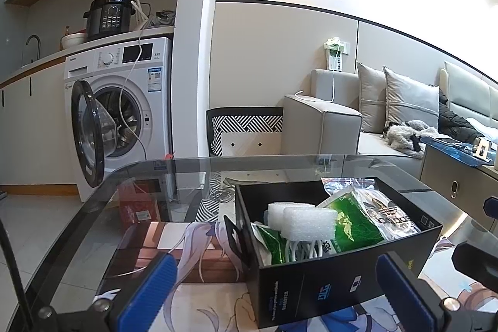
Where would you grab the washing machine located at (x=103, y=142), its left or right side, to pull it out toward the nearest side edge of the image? left
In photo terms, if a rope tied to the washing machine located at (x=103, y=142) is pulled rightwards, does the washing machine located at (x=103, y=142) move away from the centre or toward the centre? toward the centre
